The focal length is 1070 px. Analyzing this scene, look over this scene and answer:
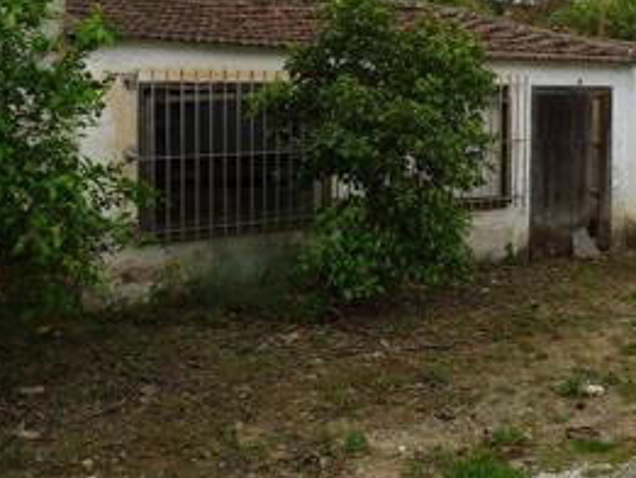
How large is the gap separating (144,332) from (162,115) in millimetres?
1825

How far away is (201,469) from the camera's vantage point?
584 centimetres

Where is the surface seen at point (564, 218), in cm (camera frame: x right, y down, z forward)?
(288, -23, 1235)

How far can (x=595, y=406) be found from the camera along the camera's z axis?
673 cm

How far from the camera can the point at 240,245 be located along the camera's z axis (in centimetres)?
970

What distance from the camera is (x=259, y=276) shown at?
32.2ft

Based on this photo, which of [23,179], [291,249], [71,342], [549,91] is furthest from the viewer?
[549,91]

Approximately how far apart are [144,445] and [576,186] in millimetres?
7546

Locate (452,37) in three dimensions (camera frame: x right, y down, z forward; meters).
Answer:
(1.14, -1.71, 9.01)

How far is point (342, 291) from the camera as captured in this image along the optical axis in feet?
29.0

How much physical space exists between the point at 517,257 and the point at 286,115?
152 inches

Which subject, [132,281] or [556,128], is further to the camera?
[556,128]

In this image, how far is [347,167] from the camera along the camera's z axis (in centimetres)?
871

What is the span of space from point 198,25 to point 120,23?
788 mm

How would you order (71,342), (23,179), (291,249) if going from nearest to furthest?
(23,179) → (71,342) → (291,249)

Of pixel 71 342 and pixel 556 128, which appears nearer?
pixel 71 342

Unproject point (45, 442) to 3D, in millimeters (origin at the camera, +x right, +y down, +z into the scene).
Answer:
(-1455, 1094, 6286)

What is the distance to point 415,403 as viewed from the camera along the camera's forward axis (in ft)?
22.7

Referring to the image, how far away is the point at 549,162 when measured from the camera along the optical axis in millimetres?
12099

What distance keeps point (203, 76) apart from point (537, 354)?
3.69 m

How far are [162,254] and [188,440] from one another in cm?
315

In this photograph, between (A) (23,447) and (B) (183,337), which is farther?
(B) (183,337)

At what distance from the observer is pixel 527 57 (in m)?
11.3
